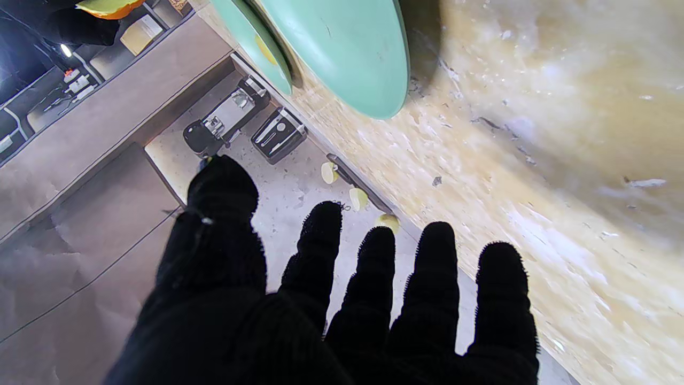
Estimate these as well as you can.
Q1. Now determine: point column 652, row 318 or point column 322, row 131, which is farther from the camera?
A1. Point column 322, row 131.

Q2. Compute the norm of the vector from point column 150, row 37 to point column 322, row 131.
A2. 57.5 centimetres.

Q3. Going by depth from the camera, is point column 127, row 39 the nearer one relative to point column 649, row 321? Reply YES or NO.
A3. NO.

